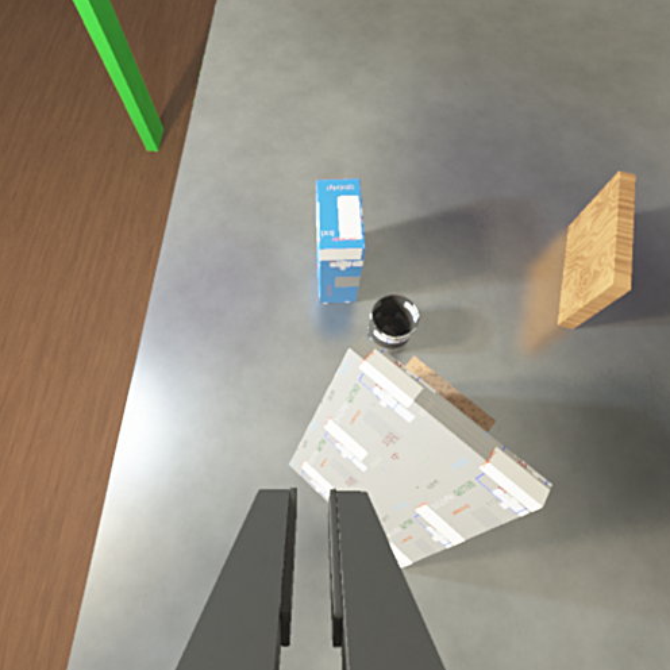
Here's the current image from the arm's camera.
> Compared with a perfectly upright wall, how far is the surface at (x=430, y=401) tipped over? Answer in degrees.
approximately 69 degrees
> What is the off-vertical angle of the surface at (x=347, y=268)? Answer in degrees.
approximately 0 degrees
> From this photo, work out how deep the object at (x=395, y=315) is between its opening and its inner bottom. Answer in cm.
approximately 5.4 cm
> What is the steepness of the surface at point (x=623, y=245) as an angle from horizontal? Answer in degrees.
approximately 0 degrees
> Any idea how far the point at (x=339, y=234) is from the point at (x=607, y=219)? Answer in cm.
approximately 30.5 cm
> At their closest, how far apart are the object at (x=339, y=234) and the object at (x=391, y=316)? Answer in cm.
approximately 3.1 cm
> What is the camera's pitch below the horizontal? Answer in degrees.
approximately 69 degrees
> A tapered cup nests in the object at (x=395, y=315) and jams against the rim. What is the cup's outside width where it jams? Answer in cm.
approximately 5.1 cm
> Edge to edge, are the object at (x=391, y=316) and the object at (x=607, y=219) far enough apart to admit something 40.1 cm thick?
no
